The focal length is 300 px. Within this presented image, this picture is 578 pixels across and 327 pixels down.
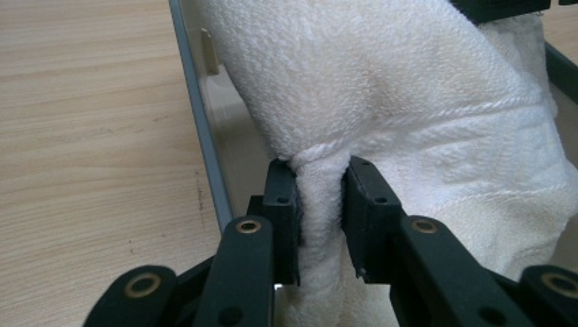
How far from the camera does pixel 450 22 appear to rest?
10.3cm

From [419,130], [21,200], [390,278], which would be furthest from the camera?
[21,200]

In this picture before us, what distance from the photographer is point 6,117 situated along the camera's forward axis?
0.22 m

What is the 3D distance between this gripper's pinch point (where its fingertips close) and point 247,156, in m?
0.11

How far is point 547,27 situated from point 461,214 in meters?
0.37

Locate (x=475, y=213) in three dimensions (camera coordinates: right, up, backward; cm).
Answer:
(7.9, -2.1, -12.5)

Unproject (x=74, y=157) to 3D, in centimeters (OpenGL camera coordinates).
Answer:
(-14.9, 0.4, -20.4)

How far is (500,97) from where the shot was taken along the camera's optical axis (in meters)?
0.12

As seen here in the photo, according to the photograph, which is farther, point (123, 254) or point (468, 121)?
point (123, 254)

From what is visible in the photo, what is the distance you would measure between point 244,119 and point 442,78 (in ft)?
0.49

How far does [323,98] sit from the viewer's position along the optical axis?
0.09 meters

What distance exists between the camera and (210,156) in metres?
0.09

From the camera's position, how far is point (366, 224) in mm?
76

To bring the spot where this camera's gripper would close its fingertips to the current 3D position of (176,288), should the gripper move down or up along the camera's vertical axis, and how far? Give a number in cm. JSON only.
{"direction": "down", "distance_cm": 1.7}

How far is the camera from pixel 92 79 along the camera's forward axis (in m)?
0.24

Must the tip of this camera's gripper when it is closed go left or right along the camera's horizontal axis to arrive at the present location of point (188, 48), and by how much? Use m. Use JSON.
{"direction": "left", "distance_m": 0.052}

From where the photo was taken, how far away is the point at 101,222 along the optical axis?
0.18 meters

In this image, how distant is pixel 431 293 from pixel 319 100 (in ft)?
0.19

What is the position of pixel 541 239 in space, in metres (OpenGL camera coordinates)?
(0.112, -0.033, -0.130)

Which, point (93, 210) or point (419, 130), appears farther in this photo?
point (93, 210)

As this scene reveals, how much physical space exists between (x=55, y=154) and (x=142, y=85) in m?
0.08

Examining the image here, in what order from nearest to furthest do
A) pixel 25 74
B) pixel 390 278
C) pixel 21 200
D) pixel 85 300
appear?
pixel 390 278 < pixel 85 300 < pixel 21 200 < pixel 25 74

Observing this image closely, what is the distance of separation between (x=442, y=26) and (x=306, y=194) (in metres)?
0.07

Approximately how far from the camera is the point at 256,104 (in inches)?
3.42

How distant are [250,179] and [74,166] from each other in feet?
0.39

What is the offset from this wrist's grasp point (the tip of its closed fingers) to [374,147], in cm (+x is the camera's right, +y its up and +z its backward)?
(2.3, 1.4, -0.2)

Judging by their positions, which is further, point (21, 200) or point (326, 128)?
point (21, 200)
